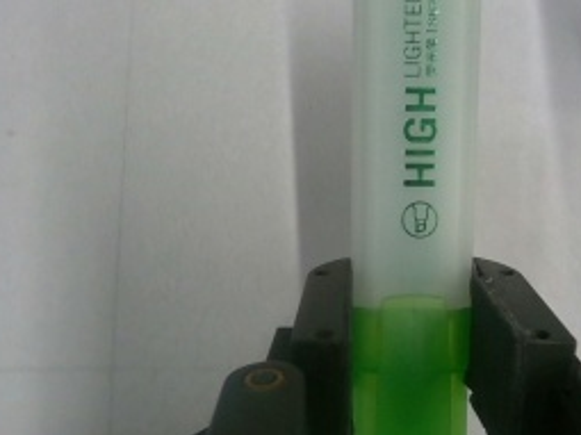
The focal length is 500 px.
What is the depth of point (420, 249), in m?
0.080
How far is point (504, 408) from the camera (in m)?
0.073
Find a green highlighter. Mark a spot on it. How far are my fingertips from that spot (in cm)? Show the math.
Where the fingertips would meet: pixel (405, 301), depth ≈ 11.2 cm
Green highlighter: pixel (415, 35), depth ≈ 7.8 cm
Forward = object depth − fingertip depth = 7.8 − 11.2 = -3.4 cm
Right of the fingertips ≈ -0.1 cm
Down from the fingertips ≈ -4.4 cm
Distance = √(forward² + right² + down²) = √((-3.4)² + (-0.1)² + (-4.4)²) = 5.6 cm
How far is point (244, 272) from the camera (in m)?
0.143
